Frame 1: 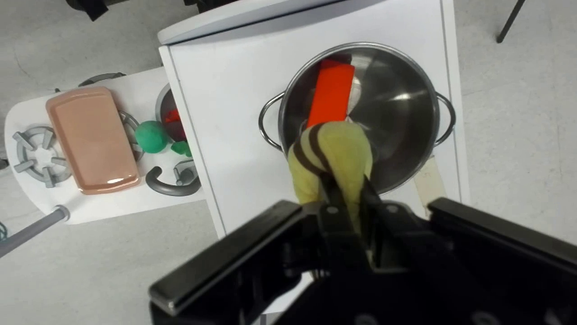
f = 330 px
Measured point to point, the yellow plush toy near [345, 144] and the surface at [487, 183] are one hundred twenty centimetres apart.
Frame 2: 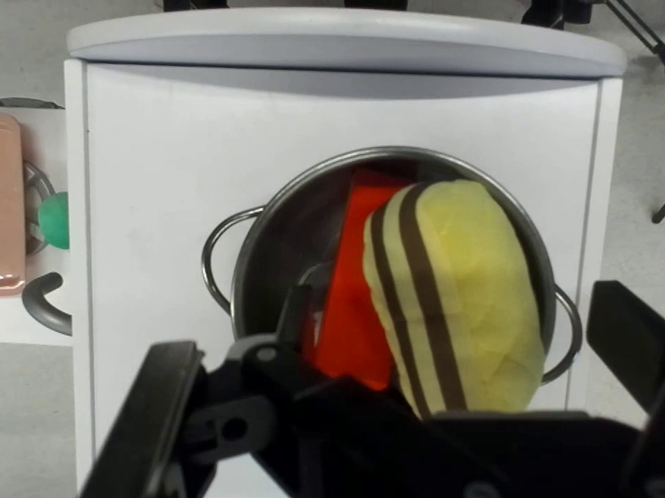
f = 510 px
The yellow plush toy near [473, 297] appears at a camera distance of sixteen centimetres.
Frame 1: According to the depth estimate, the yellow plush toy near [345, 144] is seventeen centimetres from the camera.
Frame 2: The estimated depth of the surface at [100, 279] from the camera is twenty-seven centimetres.
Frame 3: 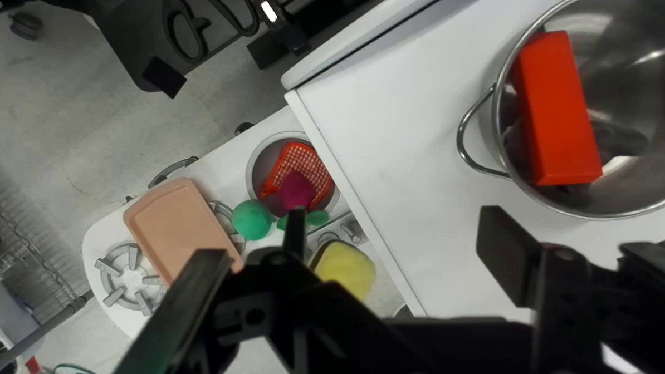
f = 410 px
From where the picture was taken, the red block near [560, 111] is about twenty-four centimetres away.
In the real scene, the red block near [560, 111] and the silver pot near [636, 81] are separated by six centimetres, point to point.
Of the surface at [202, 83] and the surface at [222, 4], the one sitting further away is the surface at [202, 83].
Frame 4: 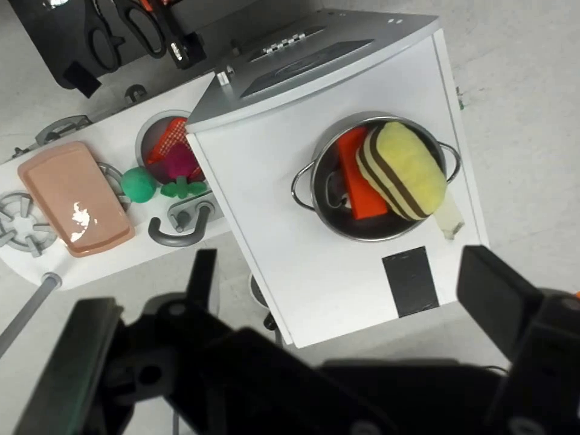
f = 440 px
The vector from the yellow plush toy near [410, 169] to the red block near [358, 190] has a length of six centimetres.
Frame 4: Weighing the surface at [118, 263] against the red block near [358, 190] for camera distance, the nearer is the red block near [358, 190].
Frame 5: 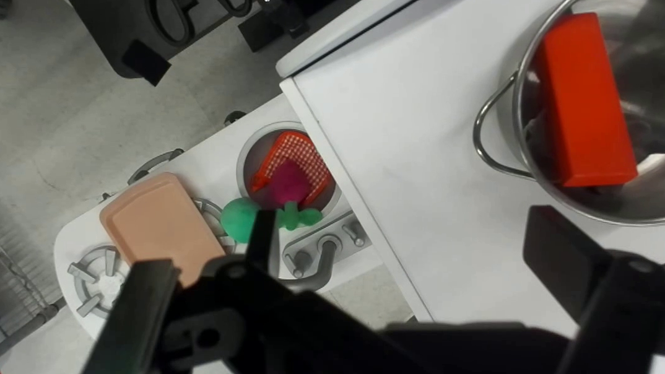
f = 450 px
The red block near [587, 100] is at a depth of twenty-three centimetres.
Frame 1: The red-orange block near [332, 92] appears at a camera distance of twenty-seven centimetres.
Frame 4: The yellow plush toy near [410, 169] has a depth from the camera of thirty-eight centimetres.
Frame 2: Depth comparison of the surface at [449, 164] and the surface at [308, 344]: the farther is the surface at [449, 164].
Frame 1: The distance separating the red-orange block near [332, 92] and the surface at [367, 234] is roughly sixteen centimetres.
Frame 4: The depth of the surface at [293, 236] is fifty centimetres.
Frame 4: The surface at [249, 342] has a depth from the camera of nine centimetres.
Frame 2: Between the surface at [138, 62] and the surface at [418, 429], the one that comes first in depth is the surface at [418, 429].
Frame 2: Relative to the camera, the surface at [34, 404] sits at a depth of one hundred twenty-seven centimetres.
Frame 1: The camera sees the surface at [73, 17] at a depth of one hundred eleven centimetres.
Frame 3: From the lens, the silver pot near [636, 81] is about twenty-five centimetres away.
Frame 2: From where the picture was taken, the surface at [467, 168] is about nineteen centimetres away.
